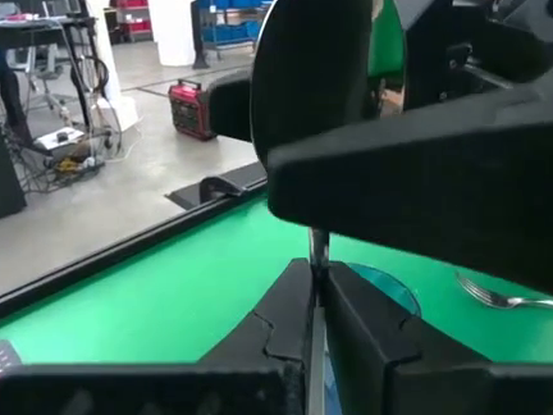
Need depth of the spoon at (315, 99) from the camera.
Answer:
0.102 m
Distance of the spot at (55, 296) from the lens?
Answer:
0.462 m
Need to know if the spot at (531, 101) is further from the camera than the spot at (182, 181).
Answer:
No
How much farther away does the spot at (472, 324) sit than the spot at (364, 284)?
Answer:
0.330 m
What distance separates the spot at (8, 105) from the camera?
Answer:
3.402 m
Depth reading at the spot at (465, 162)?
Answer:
0.071 m
